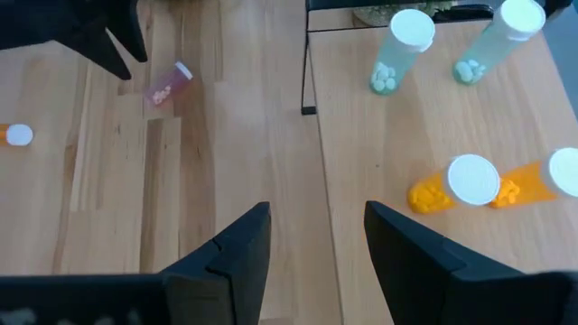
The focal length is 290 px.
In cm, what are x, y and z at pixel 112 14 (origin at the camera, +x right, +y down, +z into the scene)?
(-17.3, -14.0, 27.5)

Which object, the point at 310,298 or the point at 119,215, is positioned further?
the point at 119,215

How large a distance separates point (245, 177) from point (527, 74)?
0.292 meters

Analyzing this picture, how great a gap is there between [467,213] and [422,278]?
0.528 ft

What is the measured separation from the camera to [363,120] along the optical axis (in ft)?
0.723

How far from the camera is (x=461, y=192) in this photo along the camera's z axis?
14.4 centimetres

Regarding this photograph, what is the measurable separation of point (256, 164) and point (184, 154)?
91 millimetres

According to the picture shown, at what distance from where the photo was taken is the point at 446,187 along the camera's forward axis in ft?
0.486

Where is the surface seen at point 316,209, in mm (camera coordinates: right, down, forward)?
(26, 56, 349)

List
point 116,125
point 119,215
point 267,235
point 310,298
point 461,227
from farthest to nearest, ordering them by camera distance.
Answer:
point 116,125
point 119,215
point 310,298
point 461,227
point 267,235

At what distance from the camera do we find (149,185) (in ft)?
1.167

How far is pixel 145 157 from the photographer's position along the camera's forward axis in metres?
0.365

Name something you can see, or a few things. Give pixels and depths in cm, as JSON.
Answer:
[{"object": "shelf", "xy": [424, 135], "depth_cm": 21.7}]

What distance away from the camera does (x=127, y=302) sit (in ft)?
0.117

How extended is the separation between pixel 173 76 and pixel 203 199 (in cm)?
17.6

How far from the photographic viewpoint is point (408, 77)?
0.757ft

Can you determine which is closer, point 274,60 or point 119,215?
point 119,215

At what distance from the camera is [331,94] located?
227 mm
